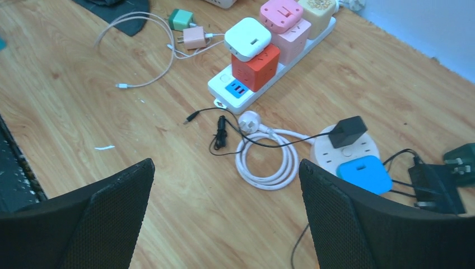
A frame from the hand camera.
Q: Would the claim 'the round white socket sits to the left of the thin black lead from the camera's view' be a mistake?
A: yes
Q: Measuring distance in pixels from the image's bottom edge, which of the thin black lead or the red cube adapter is farther?
A: the red cube adapter
Q: Would the left-right distance between the red cube adapter and the black plug at pixel [347, 131] start shrinking if the red cube adapter rolled toward the left of the picture?
A: no
Q: Would turning the camera to the left make the black plug at pixel [347, 131] drift toward the edge of the frame?
A: yes
Q: If a scanner bar swept this photo starting at its right side, which would it pass over sooner, the pink plug at pixel [281, 15] or the blue plug at pixel [364, 174]?
A: the blue plug
Q: Which side of the thin black lead needs a block so the blue plug at pixel [364, 174] can't slide sideways into it, right or left, from the camera's view?
A: right
